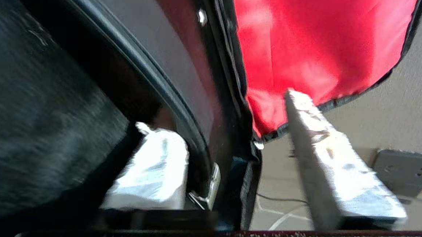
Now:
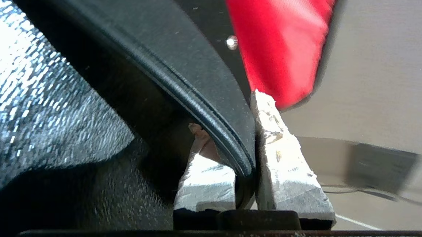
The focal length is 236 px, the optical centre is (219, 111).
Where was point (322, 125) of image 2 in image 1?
[398, 117]
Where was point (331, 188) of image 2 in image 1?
hidden
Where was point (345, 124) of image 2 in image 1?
out of view
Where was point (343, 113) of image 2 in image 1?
out of view
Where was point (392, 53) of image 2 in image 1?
out of view
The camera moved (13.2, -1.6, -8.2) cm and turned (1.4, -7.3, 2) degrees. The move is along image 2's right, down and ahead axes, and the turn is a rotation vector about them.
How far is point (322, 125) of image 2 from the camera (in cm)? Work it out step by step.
Match in image 1: (398, 117)
Lens distortion: small
With the camera's turn undone = (398, 117) rotated by (-1.4, 7.3, -2) degrees = (451, 116)
Shift in x = 451 - 322 = 129 px
Pixels from centre = 451 - 219 = 232 px
Depth = (focal length * move right - pixels from centre * move ahead) / shift = (236 * 13.2 - 232 * (-8.2)) / 129 = (3115.2 - (-1902.4)) / 129 = 5017.6 / 129 = 38.9 cm
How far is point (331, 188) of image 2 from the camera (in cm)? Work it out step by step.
Match in image 1: hidden, so can't triangulate
Depth ≈ 53.9 cm
